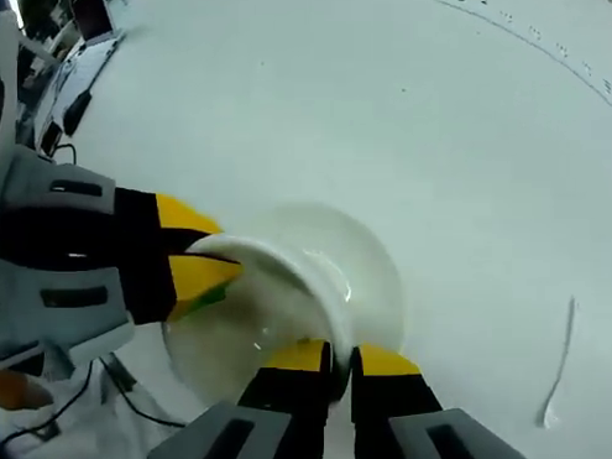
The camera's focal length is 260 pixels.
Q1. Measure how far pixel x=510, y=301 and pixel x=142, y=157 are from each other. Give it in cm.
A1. 38.4 cm

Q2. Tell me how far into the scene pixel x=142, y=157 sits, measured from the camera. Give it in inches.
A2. 10.1 in

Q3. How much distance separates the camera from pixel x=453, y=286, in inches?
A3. 6.2 in

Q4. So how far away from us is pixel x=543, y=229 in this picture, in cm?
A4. 14.0 cm

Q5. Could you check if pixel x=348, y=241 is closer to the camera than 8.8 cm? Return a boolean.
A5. false

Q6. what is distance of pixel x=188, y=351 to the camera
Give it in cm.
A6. 13.5 cm

